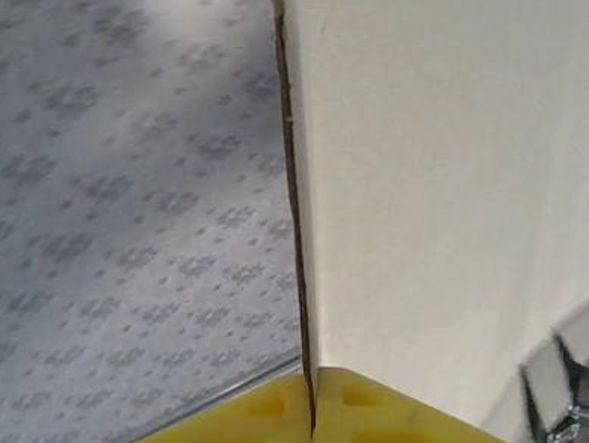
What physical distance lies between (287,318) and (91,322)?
320mm

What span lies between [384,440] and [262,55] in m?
0.585

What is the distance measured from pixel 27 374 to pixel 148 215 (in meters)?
0.275

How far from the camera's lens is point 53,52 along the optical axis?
1.709 feet

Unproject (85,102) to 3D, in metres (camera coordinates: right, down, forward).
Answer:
(-0.202, -0.115, 0.565)

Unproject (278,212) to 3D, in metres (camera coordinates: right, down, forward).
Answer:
(-0.021, -0.013, 0.794)

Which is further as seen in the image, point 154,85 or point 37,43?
point 154,85

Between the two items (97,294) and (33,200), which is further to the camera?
(97,294)

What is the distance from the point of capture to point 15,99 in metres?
0.533

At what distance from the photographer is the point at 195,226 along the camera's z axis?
0.739 m

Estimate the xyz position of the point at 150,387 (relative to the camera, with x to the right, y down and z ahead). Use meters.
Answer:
(-0.217, 0.249, 0.911)

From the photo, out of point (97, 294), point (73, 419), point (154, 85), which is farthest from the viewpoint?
point (73, 419)

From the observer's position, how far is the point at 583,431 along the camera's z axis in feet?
2.135

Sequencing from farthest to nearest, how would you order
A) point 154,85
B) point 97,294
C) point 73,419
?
point 73,419
point 97,294
point 154,85

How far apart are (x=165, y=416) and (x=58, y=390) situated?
0.712 feet

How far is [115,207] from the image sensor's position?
665 millimetres

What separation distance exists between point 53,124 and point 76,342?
32.7 centimetres

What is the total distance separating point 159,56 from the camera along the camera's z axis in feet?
1.871

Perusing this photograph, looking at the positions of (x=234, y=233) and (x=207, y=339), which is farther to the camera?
(x=207, y=339)

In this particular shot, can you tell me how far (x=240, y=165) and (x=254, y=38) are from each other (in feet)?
0.537

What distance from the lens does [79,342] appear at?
777 millimetres

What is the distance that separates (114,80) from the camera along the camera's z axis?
565mm

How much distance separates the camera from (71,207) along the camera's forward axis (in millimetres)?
637
